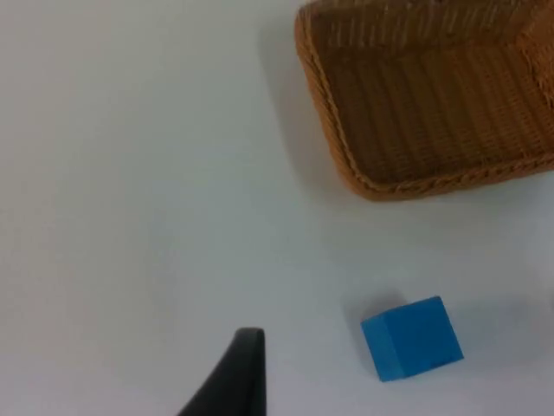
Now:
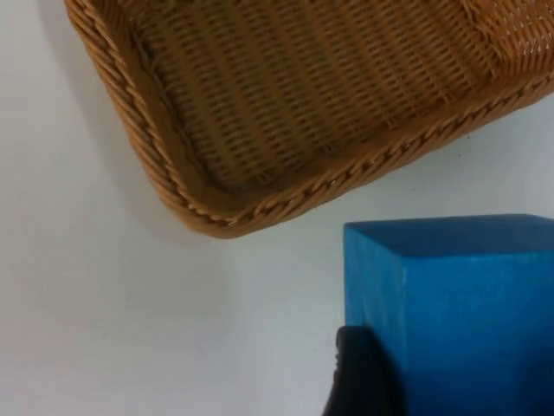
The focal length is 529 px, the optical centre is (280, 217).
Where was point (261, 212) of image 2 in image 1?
[400, 190]
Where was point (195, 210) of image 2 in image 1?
[359, 178]
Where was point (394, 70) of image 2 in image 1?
[491, 128]
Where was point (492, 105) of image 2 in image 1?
out of view
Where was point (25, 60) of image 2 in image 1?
[246, 75]
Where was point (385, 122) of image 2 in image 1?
[480, 160]
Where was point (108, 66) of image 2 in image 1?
[318, 84]
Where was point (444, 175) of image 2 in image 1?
[516, 207]
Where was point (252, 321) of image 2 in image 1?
[368, 273]
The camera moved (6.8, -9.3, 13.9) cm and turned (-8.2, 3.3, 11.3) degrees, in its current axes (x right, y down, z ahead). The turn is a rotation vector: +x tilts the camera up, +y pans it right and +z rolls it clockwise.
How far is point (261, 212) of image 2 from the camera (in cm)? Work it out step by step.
Match in image 1: (400, 190)
Lens distortion: small
With the camera's turn undone = (400, 190) rotated by (8.2, -3.3, -11.3) degrees = (355, 94)
Shift in y = 94 - 212 = -118 px
Pixels from centre = 94 - 217 = -123 px
Depth = (focal length × move down - pixels from centre × move ahead) / shift = (529 × (-9.3) - (-123) × 13.9) / (-118) = (-4919.7 - (-1709.7)) / (-118) = -3210 / (-118) = 27.2 cm
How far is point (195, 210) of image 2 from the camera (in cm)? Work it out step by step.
Match in image 1: (359, 178)
Lens distortion: small
With the camera's turn undone = (359, 178) rotated by (8.2, -3.3, -11.3) degrees = (313, 89)
Shift in y = 89 - 210 = -121 px
Pixels from centre = 89 - 217 = -128 px
Depth = (focal length × move down - pixels from centre × move ahead) / shift = (529 × (-9.3) - (-128) × 13.9) / (-121) = (-4919.7 - (-1779.2)) / (-121) = -3140.5 / (-121) = 26.0 cm
